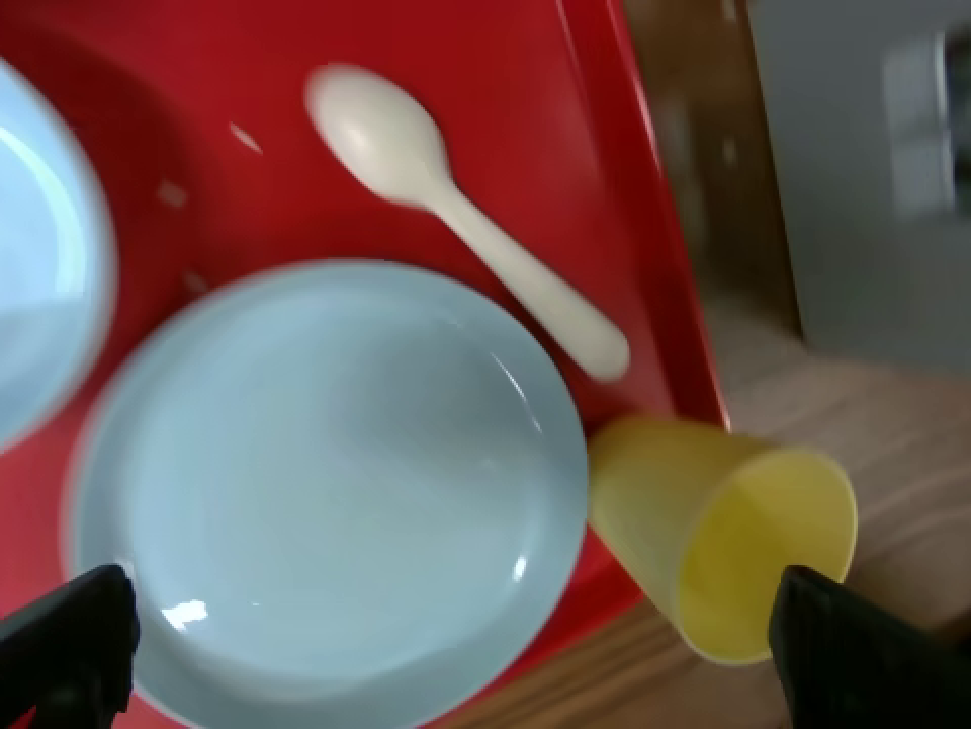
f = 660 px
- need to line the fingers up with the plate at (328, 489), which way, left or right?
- Left
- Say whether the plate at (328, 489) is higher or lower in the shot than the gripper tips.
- Higher
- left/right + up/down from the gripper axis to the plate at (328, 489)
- 4.8 centimetres left, 7.7 centimetres down
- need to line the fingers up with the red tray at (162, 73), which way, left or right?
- Left
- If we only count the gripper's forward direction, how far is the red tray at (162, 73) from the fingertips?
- 15.2 centimetres
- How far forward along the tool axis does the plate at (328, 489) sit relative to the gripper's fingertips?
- 13.0 centimetres
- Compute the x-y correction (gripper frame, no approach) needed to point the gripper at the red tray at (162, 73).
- 9.2 centimetres left, 6.5 centimetres up
